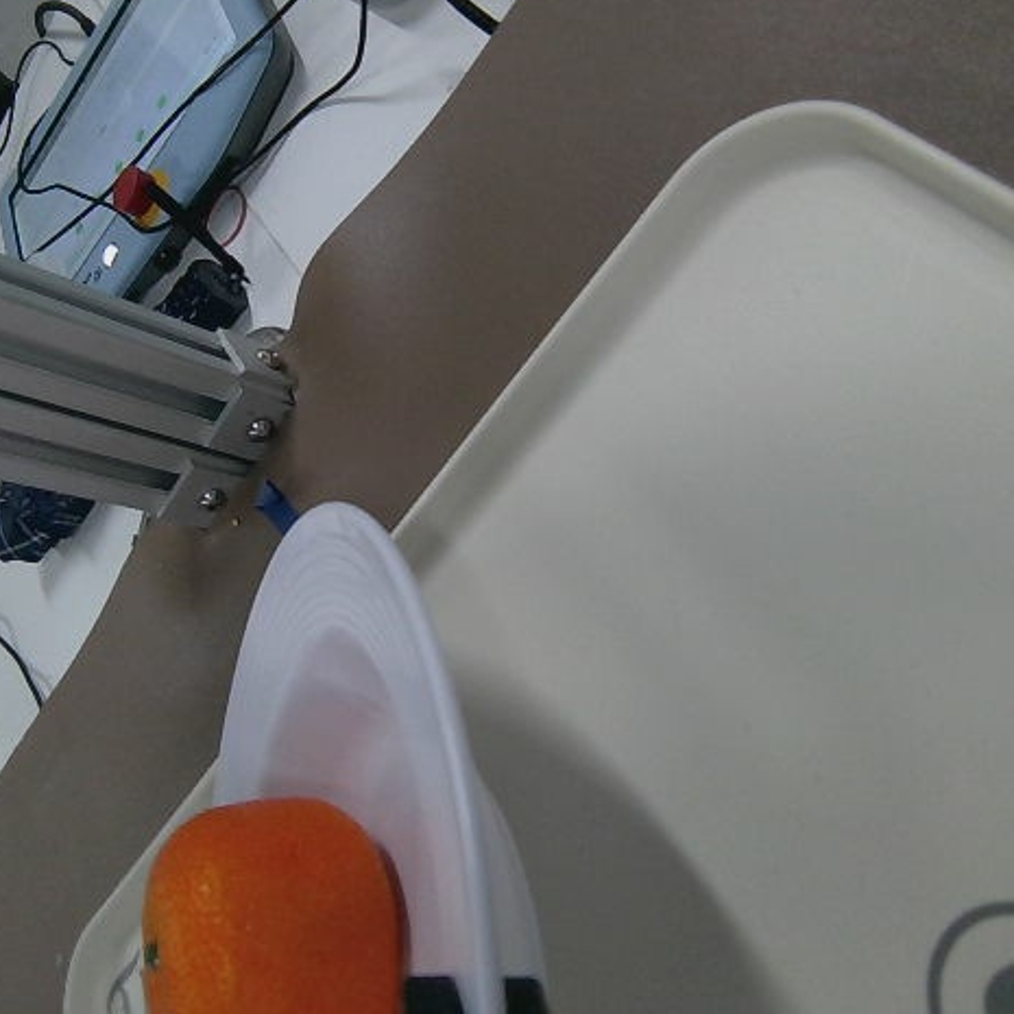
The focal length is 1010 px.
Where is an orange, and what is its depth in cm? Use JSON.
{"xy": [273, 908], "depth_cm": 17.7}
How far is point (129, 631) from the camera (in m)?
0.405
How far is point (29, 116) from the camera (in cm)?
91.8
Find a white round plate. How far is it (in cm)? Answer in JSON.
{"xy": [408, 711], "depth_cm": 18.0}
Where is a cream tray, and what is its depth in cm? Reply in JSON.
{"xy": [779, 515], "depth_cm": 22.2}
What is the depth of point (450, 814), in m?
0.147
